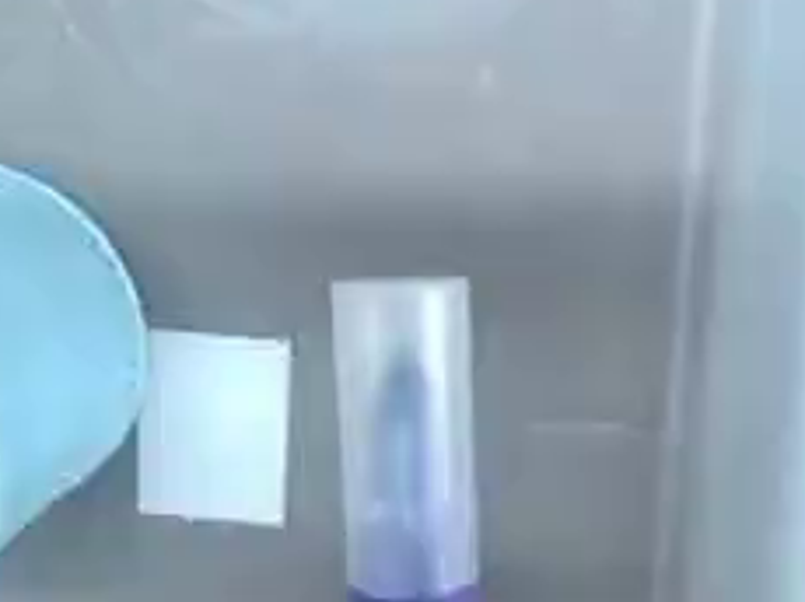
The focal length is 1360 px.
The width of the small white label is 35 mm.
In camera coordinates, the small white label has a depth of 321 mm.
